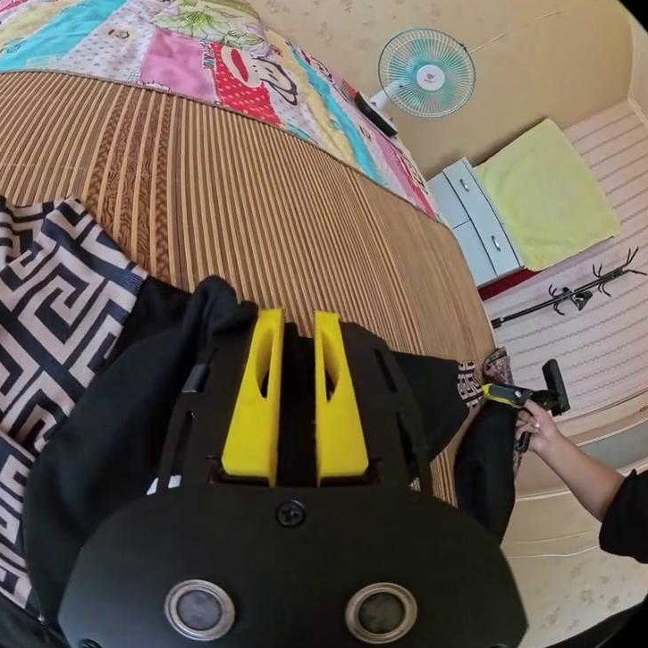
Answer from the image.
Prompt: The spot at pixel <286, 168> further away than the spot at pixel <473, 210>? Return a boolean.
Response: False

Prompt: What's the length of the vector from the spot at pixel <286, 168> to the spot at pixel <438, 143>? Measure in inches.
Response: ~65.3 in.

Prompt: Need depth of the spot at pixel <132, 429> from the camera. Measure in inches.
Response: ~3.5 in.

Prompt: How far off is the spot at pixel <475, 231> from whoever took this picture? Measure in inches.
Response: ~58.1 in.

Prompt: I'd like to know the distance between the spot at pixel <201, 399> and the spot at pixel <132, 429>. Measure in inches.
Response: ~2.1 in.

